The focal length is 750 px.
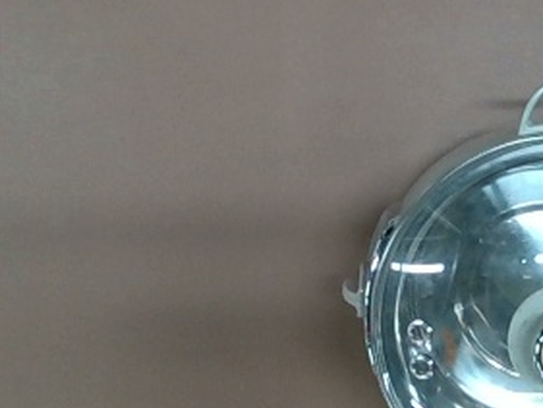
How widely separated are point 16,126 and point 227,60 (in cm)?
18.3

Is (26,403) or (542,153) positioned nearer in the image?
(542,153)

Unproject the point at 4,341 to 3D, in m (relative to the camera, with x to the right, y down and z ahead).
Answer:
(-0.217, 0.114, 0.675)

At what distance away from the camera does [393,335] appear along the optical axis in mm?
472

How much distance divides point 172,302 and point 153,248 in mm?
47

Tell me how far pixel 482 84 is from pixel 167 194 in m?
0.267

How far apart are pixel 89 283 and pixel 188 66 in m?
0.196

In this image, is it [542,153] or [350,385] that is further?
[350,385]

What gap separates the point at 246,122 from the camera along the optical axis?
0.608 meters

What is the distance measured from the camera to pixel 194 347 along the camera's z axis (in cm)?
63.7

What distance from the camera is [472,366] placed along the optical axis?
531 mm

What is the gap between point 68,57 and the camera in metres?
0.637

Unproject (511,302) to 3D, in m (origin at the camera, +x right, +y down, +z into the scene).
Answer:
(0.176, 0.073, 0.531)

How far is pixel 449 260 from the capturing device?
20.80 inches

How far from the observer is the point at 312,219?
0.603 metres

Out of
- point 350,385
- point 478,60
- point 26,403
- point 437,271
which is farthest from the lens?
point 26,403

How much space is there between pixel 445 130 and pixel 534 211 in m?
0.097

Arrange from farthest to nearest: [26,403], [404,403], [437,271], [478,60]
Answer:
[26,403]
[478,60]
[437,271]
[404,403]

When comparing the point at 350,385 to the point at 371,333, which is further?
the point at 350,385

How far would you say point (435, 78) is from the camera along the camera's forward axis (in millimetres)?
569

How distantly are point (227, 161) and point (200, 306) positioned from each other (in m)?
0.121

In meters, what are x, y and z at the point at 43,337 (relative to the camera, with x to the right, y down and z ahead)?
(-0.185, 0.111, 0.667)

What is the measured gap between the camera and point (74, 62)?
0.637 metres
